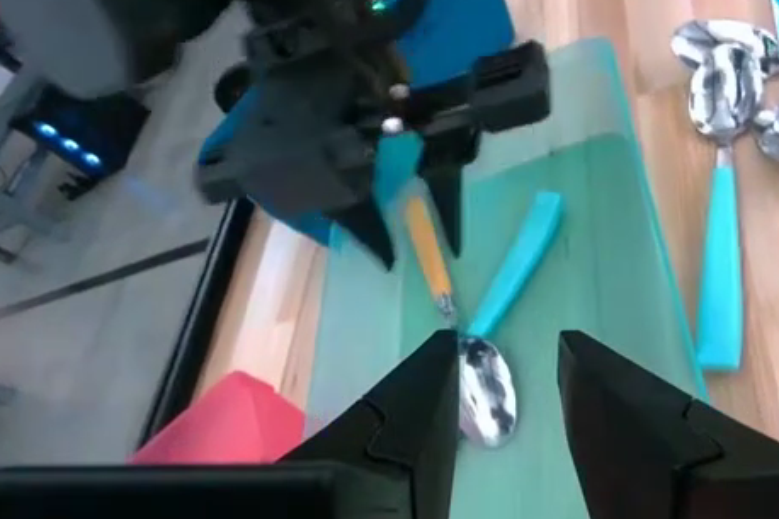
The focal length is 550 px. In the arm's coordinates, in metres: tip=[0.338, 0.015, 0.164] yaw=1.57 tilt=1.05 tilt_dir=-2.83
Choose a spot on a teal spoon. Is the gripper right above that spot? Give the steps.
Teal spoon: pixel (514, 257)
Where the gripper would land: (674, 513)
Offset right in the image ≈ -0.057 m
Offset up in the image ≈ 0.144 m
Image right, in the arm's axes = (cos(yaw), sin(yaw)) = (cos(1.57), sin(1.57)) = (0.001, 1.000)
Image up, in the arm's axes = (-sin(yaw), cos(yaw)) = (-1.000, 0.001)
Move = offset right × image right + offset up × image up = -0.057 × (0.001, 1.000) + 0.144 × (-1.000, 0.001) = (-0.144, -0.057) m
New position = tip + move = (0.338, 0.015) + (-0.144, -0.057) = (0.194, -0.042) m
Length of the move = √((-0.144)² + (-0.057)²) = 0.155 m
Lined up (within 0.02 m)? 0.155 ≥ 0.02, so no
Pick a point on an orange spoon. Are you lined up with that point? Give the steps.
Orange spoon: pixel (424, 254)
Where the gripper would land: (674, 513)
Offset right in the image ≈ -0.121 m
Offset up in the image ≈ 0.170 m
Image right, in the arm's axes = (cos(yaw), sin(yaw)) = (cos(1.57), sin(1.57)) = (0.001, 1.000)
Image up, in the arm's axes = (-sin(yaw), cos(yaw)) = (-1.000, 0.001)
Move = offset right × image right + offset up × image up = -0.121 × (0.001, 1.000) + 0.170 × (-1.000, 0.001) = (-0.170, -0.121) m
New position = tip + move = (0.338, 0.015) + (-0.170, -0.121) = (0.168, -0.106) m
Length of the move = √((-0.170)² + (-0.121)²) = 0.209 m
Lined up (within 0.02 m)? 0.209 ≥ 0.02, so no
